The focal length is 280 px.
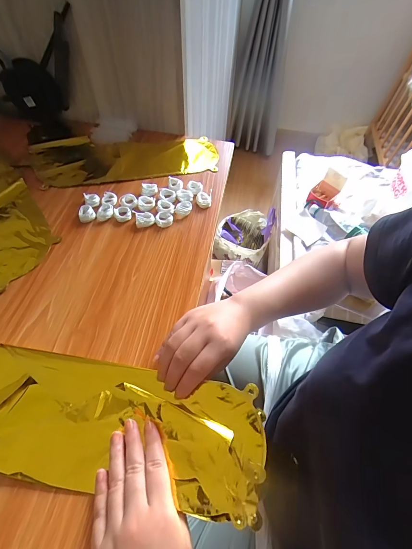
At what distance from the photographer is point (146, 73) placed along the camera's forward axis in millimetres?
552

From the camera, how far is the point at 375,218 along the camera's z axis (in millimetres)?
900

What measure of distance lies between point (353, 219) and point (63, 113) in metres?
0.86

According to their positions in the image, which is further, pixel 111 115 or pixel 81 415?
pixel 111 115

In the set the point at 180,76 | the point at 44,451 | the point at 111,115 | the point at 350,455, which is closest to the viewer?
the point at 350,455

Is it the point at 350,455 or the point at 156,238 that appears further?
the point at 156,238

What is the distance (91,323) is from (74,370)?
0.206 feet

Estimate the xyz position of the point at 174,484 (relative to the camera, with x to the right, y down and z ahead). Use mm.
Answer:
(-30, 203, 268)

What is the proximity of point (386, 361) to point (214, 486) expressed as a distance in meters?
0.19

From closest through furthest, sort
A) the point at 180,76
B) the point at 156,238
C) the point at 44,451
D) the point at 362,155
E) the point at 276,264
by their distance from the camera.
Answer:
the point at 44,451 → the point at 156,238 → the point at 180,76 → the point at 276,264 → the point at 362,155

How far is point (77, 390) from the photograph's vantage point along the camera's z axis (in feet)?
1.04

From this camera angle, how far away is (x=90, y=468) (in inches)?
10.94

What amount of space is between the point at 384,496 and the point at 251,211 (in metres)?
1.19

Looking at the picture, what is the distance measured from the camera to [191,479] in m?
0.27

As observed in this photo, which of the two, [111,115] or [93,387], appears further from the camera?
[111,115]

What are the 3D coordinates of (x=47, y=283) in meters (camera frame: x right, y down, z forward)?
(-0.228, 0.013, 0.400)

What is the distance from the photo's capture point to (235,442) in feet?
0.94

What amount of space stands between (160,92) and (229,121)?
1.19 meters

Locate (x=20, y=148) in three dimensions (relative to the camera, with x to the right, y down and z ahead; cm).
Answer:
(-37.8, -25.7, 56.9)

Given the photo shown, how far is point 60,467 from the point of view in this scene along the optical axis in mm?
278

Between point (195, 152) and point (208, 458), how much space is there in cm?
55.9

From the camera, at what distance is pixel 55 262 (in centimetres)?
41.8

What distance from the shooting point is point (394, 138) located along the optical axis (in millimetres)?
1365
